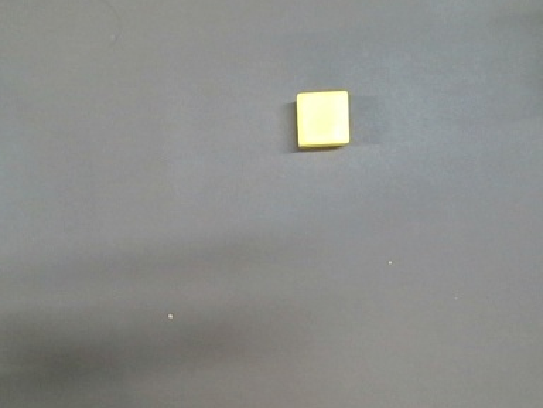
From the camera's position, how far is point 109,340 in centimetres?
58.9

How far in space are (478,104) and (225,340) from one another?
359 mm

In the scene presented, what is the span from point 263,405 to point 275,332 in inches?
3.34

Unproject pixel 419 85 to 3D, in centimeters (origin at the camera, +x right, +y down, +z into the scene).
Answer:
(14.9, -11.8, 56.3)

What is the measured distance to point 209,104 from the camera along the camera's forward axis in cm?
57.3

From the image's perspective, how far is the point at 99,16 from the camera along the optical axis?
0.575 meters

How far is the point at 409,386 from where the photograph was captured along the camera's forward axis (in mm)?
576

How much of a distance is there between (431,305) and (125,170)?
35.3cm

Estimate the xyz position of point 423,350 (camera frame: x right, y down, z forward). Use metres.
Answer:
(0.163, 0.157, 0.573)

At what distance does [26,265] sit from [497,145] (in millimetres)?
512

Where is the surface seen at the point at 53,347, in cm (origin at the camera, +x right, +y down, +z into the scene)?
(-24.2, 15.9, 59.3)

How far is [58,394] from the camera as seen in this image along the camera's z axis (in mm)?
595

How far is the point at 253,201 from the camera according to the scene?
1.888 feet

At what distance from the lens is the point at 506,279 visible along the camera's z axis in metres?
0.566

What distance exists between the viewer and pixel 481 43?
558 millimetres

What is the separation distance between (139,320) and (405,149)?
0.335 metres

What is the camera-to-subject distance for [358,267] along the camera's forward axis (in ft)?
1.880

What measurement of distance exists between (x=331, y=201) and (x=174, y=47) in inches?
8.81
